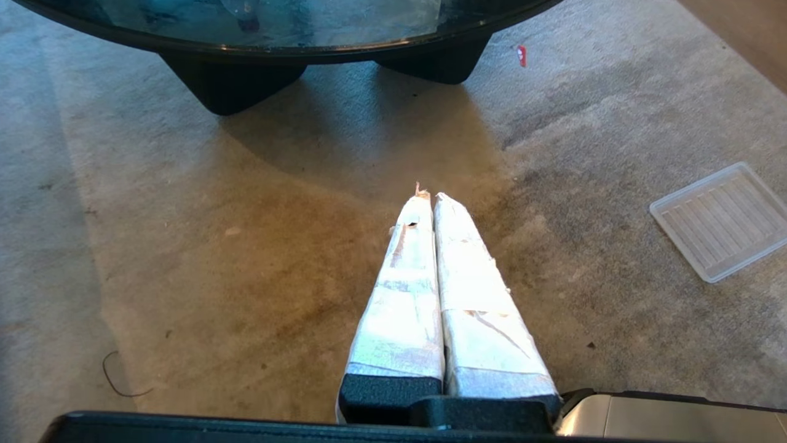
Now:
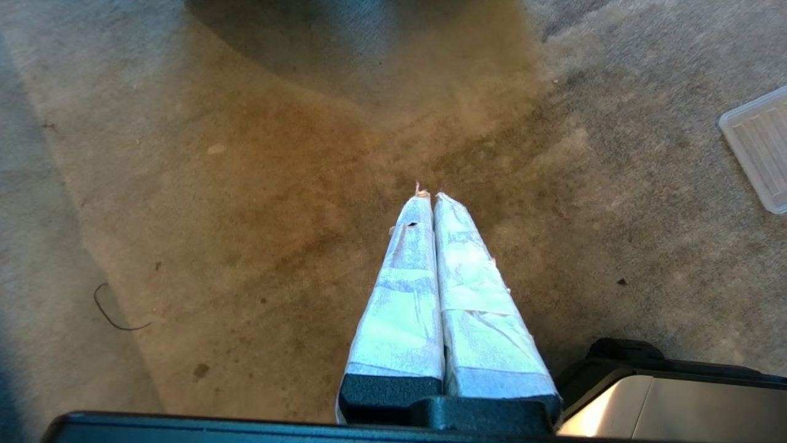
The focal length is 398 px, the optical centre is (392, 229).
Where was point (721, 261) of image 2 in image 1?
[675, 325]
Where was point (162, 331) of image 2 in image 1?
[163, 397]
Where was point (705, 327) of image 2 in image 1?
[673, 387]
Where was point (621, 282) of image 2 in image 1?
[590, 345]
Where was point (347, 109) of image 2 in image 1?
[346, 200]
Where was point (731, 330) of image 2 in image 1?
[697, 390]
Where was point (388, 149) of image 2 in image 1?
[379, 232]
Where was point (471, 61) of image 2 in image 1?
[446, 164]
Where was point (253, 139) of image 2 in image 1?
[265, 224]
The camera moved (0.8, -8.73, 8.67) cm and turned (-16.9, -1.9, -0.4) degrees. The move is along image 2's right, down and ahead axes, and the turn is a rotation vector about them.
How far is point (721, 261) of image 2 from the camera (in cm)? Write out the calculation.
In image 1: (675, 325)
Lens distortion: small
Corrected for the turn = (675, 325) rotated by (16.9, 1.9, 0.4) degrees = (687, 209)
Parallax in y = 209 - 261 = -52 px
Pixels from centre = 209 - 229 = -20 px
Depth = (focal length * move down - pixels from centre * move ahead) / parallax = (398 * (-8.73) - (-20) * 8.67) / (-52) = (-3474.54 - (-173.4)) / (-52) = -3301.14 / (-52) = 63.5 cm
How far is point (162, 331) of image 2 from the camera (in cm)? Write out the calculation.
In image 1: (163, 397)
Lens distortion: small
Corrected for the turn = (163, 397) rotated by (16.9, 1.9, 0.4) degrees = (195, 268)
Parallax in y = 268 - 331 = -63 px
Pixels from centre = 268 - 229 = 39 px
Depth = (focal length * move down - pixels from centre * move ahead) / parallax = (398 * (-8.73) - 39 * 8.67) / (-63) = (-3474.54 - 338.13) / (-63) = -3812.67 / (-63) = 60.5 cm
